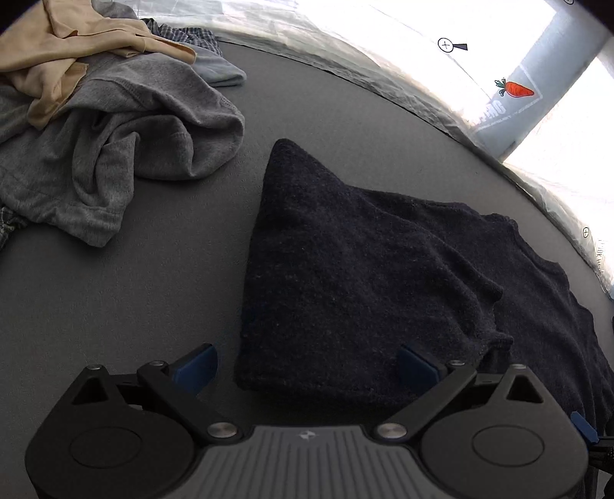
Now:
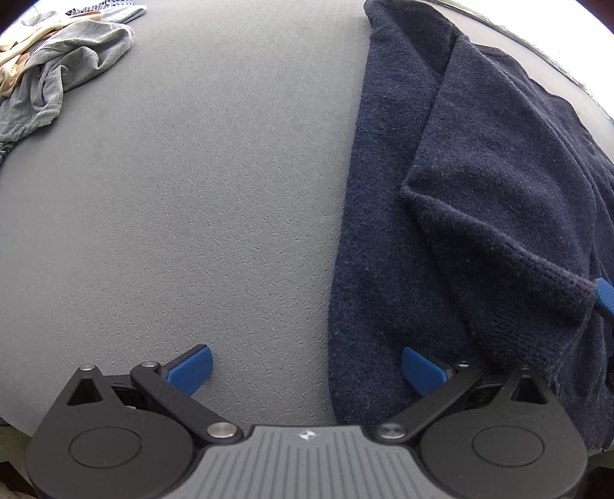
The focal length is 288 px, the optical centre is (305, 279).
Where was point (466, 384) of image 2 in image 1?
on the gripper
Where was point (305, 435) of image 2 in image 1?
on the gripper
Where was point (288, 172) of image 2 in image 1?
hidden
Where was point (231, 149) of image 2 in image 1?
hidden
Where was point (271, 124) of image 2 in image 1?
hidden
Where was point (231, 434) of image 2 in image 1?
on the gripper
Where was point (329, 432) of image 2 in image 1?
on the gripper
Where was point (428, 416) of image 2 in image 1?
on the gripper
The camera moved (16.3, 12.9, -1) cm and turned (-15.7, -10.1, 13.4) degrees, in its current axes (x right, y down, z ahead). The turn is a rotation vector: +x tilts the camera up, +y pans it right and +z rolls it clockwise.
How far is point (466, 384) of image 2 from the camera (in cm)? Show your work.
Same point in image 1: it moves with the camera, so can't triangulate
Estimated depth ≈ 7.7 cm
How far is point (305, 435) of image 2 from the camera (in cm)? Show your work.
Same point in image 1: it moves with the camera, so can't triangulate
Estimated depth ≈ 6.0 cm
